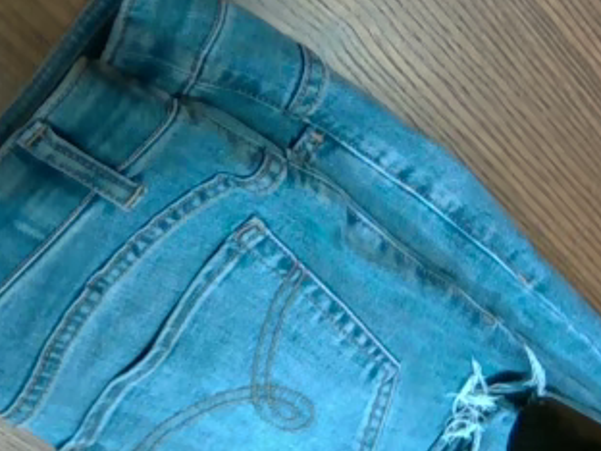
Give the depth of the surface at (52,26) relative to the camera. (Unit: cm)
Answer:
24.9 cm
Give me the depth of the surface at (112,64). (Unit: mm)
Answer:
252 mm
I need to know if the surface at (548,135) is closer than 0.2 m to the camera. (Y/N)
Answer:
N
